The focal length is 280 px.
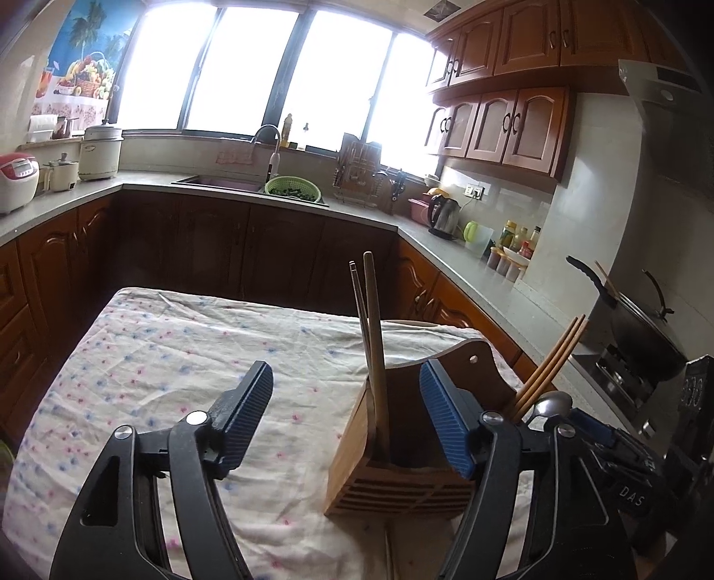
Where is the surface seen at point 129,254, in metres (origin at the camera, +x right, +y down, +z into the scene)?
(-1.114, -0.202, 1.108)

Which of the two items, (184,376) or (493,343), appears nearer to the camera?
(184,376)

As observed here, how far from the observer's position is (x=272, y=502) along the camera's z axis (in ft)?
0.63

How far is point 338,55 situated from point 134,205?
166.3 centimetres

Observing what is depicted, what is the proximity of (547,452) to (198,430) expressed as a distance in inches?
4.25

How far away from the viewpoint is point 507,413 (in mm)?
192

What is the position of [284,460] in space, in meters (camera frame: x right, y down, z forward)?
(-0.060, 0.171, 0.239)

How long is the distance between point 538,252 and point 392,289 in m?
0.69

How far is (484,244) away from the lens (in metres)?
1.23

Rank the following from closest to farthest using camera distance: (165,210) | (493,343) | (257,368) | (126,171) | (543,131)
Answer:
(257,368) → (493,343) → (543,131) → (165,210) → (126,171)

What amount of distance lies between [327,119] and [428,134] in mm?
709

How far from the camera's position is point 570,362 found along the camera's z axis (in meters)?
0.47

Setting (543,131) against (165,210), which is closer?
(543,131)

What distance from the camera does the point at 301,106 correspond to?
1580mm

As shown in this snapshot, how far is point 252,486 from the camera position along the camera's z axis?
202 mm

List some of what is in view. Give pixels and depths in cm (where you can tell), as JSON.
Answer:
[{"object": "green colander", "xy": [291, 188], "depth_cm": 145.4}, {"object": "kettle", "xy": [442, 214], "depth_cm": 139.4}, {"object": "flowered tablecloth", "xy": [178, 357], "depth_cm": 31.3}, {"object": "wok", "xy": [642, 330]}, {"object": "long wooden stick", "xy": [375, 357], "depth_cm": 16.1}, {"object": "wooden utensil holder", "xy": [401, 481], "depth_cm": 15.4}]

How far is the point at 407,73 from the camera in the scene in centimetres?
155.8

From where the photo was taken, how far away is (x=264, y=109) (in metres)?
1.55
